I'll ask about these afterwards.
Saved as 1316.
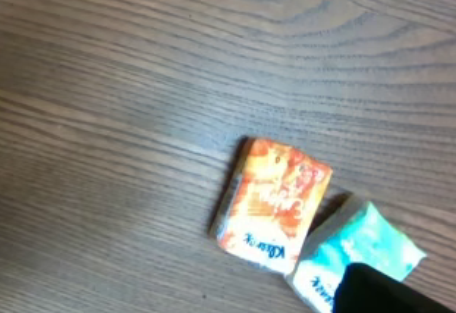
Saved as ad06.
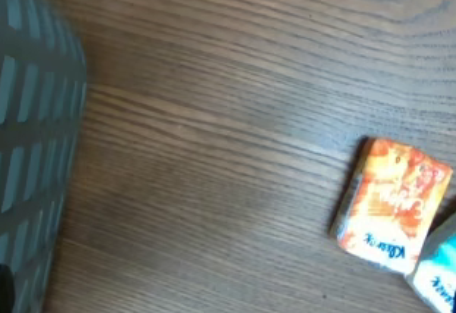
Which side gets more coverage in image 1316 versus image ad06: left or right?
right
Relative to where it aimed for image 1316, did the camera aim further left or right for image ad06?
left
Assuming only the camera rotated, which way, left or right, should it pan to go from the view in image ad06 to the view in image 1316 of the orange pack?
right
